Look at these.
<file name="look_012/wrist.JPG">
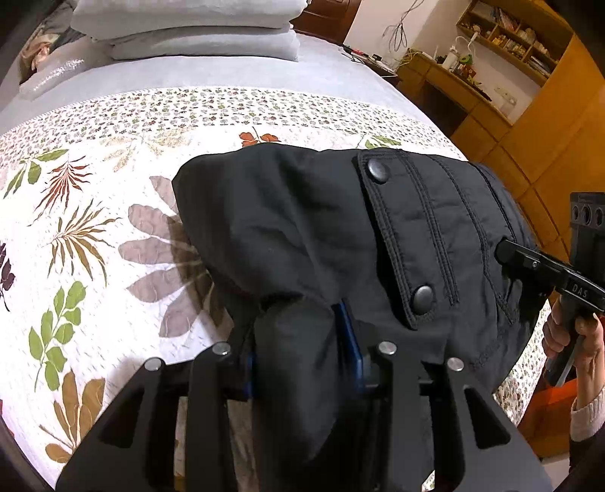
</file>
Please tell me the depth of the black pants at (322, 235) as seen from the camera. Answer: Its depth is about 4.8 in.
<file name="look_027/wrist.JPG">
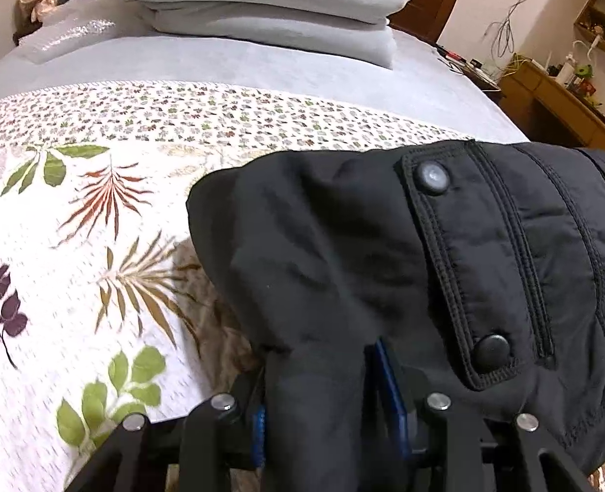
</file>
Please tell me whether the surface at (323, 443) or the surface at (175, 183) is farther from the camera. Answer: the surface at (175, 183)
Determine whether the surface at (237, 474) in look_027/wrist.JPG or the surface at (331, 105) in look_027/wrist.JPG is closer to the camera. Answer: The closer one is the surface at (237, 474) in look_027/wrist.JPG.
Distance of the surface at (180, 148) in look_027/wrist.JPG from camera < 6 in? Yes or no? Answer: no
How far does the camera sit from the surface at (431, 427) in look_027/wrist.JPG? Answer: Around 2.3 in.
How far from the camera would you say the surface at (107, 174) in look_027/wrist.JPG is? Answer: I'd say 9.9 in.
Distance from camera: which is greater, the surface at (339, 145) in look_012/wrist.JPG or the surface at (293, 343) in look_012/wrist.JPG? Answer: The surface at (339, 145) in look_012/wrist.JPG is more distant.
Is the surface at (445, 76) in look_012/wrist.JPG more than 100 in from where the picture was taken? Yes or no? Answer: no
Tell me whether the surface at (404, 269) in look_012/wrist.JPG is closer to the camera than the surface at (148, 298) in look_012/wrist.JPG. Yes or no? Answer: yes
